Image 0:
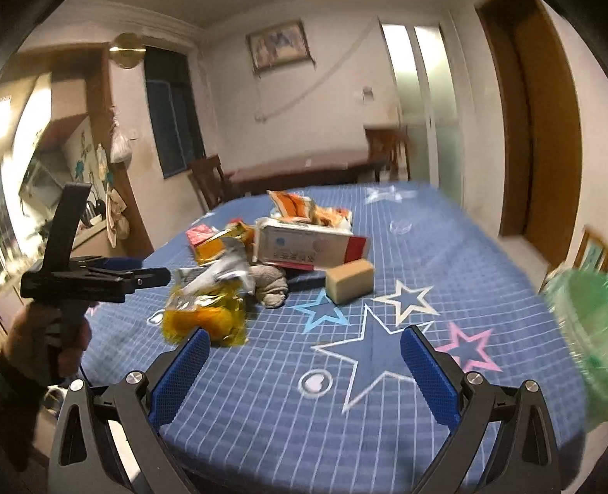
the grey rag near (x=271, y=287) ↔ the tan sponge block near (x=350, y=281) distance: 8.4 cm
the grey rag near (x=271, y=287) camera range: 25.2 cm
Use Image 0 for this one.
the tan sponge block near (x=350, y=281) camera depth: 22.6 cm
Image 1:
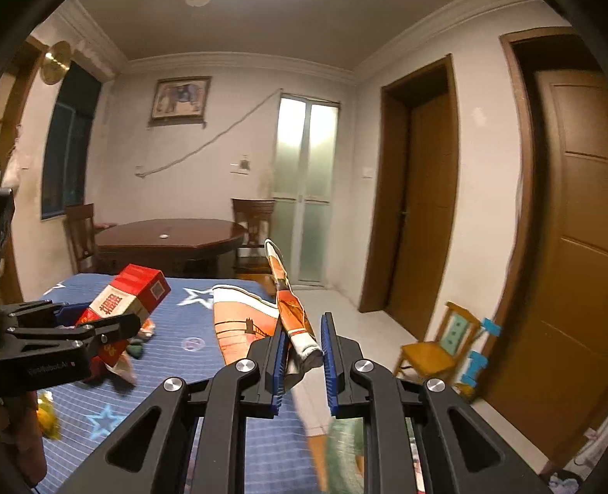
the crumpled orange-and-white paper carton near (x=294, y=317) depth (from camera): 10.5 cm
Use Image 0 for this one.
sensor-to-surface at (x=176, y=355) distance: 7.4 cm
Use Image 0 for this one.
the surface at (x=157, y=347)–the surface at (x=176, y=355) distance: 17.8 cm
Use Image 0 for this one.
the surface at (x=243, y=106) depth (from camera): 218.6 cm
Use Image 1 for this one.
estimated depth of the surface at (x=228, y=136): 212.9 cm
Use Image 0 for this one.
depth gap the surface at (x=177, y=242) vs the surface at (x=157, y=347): 30.0 cm
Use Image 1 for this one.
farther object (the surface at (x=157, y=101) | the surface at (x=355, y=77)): the surface at (x=355, y=77)
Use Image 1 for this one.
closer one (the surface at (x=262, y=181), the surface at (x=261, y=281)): the surface at (x=261, y=281)
